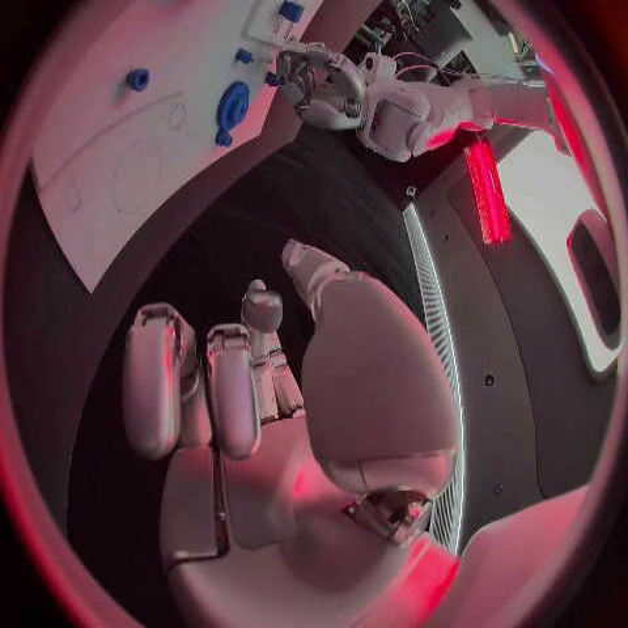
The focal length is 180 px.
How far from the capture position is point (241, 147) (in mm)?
284

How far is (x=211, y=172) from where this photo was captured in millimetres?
242

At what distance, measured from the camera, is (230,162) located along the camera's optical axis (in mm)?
287

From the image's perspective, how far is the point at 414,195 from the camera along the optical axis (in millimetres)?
2374

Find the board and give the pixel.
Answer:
(118, 143)

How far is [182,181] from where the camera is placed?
175 mm

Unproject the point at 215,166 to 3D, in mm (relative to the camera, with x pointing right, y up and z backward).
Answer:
(-164, 207, -243)

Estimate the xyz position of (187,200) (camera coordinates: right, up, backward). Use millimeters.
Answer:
(-195, 147, -223)

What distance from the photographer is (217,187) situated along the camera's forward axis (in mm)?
298

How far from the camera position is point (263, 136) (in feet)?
1.135

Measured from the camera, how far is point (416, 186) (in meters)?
2.264
